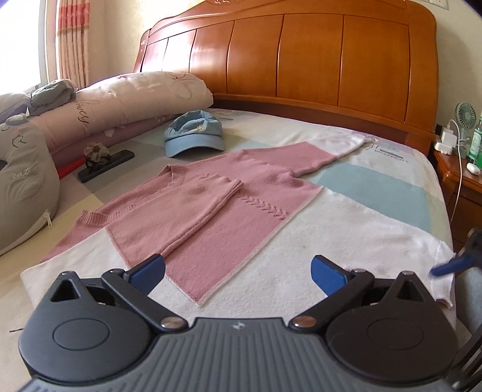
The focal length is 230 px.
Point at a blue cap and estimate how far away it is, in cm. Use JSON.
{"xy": [198, 128], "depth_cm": 57.8}
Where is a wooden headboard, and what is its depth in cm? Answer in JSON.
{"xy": [355, 64], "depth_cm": 59.9}
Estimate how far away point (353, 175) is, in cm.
42.4
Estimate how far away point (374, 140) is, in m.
0.60
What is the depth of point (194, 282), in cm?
22.8
